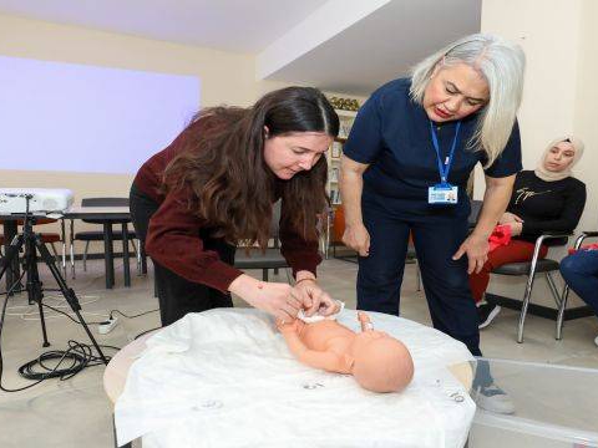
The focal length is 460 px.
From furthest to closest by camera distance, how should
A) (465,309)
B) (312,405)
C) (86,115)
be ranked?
(86,115) → (465,309) → (312,405)

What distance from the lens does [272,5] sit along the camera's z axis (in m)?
4.53

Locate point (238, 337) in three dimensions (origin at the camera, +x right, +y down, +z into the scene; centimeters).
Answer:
(-14, 27, 110)

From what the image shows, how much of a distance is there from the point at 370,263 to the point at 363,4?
10.2ft

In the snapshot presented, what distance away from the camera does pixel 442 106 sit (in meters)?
1.23

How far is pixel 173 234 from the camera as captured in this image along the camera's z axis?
107 cm

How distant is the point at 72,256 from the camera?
4.56 meters

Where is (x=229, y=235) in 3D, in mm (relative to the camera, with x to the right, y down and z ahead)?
(-181, 31, 1221)

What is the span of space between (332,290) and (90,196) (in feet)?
11.1

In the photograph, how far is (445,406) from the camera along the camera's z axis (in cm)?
76

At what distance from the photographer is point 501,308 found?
119 inches

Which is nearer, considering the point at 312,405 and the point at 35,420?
the point at 312,405

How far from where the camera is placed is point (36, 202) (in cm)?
196

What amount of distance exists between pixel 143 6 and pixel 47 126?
1.80 meters

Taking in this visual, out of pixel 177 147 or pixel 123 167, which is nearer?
pixel 177 147

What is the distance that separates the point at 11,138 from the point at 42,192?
154 inches

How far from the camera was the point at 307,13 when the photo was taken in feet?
15.5

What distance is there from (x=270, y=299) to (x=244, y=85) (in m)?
5.59

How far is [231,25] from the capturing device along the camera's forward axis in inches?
200

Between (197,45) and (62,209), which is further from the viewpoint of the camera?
(197,45)

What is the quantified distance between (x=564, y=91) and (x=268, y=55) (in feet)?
13.3

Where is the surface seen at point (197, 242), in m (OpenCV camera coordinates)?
(-0.23, 0.04, 1.07)

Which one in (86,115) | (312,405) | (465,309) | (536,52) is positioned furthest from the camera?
(86,115)
